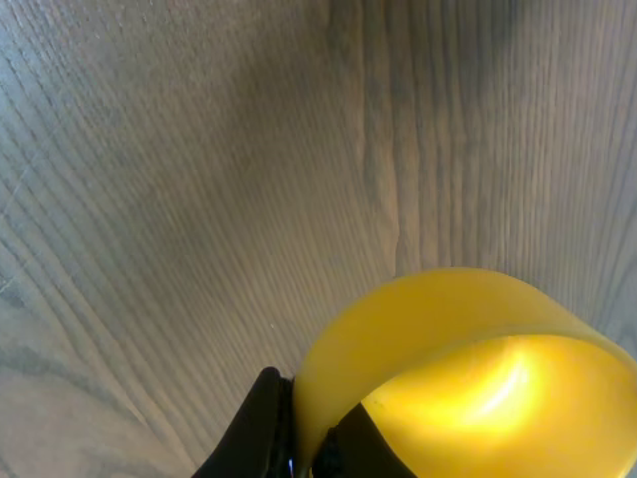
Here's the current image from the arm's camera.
Input: Who is nearer to the camera, the surface at 510,37 or the surface at 535,397?
Output: the surface at 535,397
Input: Who is nearer to the camera, the surface at 504,132 or the surface at 361,308?
Output: the surface at 361,308
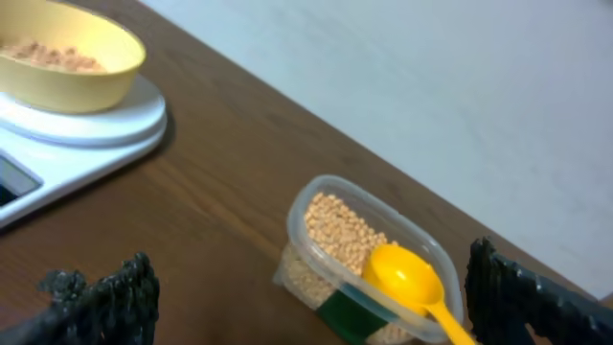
Input: Who is nearer to the camera, the surface at 285,294 or the surface at 229,42?
Output: the surface at 285,294
Input: Who is nearer to the camera, the surface at 16,219 or the surface at 373,57?
Output: the surface at 16,219
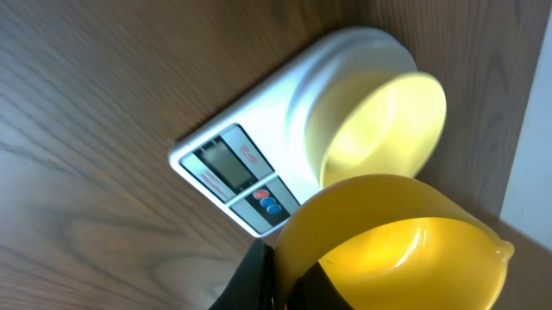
Input: Who is nearer to the camera, the surface at 59,286 or the surface at 499,42?
Output: the surface at 59,286
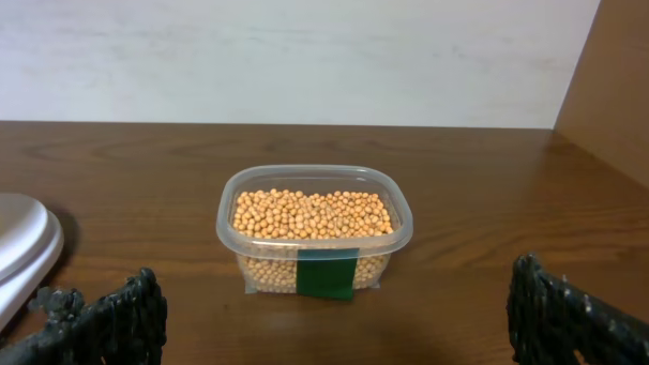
Input: Who is nearer to the camera, the surface at 508,283 or the surface at 387,171?
Output: the surface at 508,283
